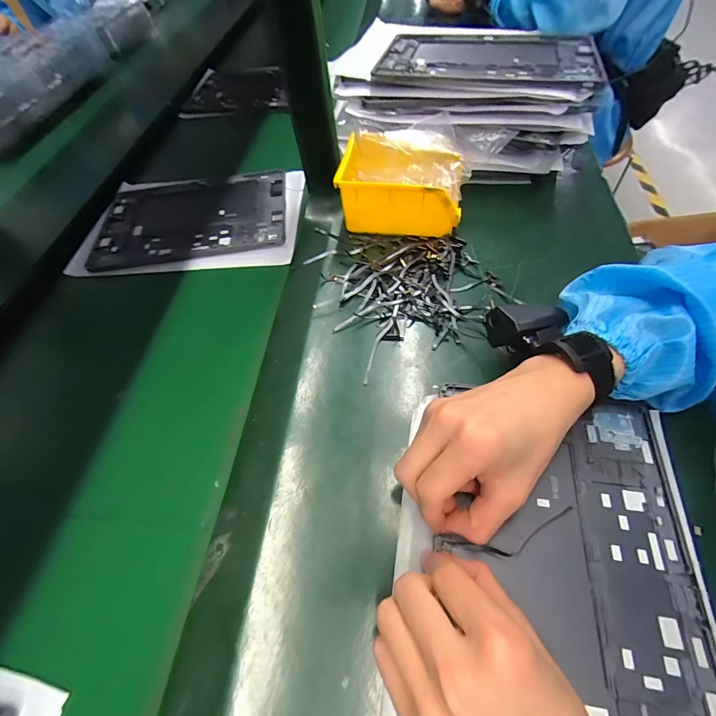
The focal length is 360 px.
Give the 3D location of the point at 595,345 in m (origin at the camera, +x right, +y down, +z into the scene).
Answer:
(0.173, -0.009, 0.265)

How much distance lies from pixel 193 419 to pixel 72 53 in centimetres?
87.5

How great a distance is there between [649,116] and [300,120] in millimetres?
969

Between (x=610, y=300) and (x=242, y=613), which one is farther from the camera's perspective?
(x=610, y=300)

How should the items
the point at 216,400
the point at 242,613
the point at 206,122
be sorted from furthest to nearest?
1. the point at 206,122
2. the point at 216,400
3. the point at 242,613

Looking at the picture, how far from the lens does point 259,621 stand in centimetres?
24.1

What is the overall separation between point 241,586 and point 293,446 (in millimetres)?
103

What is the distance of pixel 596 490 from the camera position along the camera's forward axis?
272 mm

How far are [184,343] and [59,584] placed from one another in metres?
0.242

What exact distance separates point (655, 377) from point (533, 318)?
0.313ft

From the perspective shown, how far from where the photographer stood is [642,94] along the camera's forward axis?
0.829 m

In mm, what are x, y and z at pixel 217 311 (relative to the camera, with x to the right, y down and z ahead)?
(-158, -52, 406)

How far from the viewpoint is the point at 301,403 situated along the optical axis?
322mm

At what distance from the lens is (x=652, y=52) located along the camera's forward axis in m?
0.805

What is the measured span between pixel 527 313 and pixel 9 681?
1.511 feet

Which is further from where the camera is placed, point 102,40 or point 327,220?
point 102,40

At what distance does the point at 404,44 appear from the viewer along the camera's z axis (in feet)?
1.610

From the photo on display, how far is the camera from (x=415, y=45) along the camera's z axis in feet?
1.603

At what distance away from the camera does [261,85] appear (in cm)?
69.7

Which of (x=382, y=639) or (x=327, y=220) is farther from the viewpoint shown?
(x=327, y=220)

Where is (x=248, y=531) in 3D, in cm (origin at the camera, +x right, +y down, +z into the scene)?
(-8.2, 13.0, 27.1)

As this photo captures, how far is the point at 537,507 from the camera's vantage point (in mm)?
270

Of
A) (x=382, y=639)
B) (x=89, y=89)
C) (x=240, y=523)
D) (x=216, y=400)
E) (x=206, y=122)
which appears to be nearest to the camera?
(x=382, y=639)
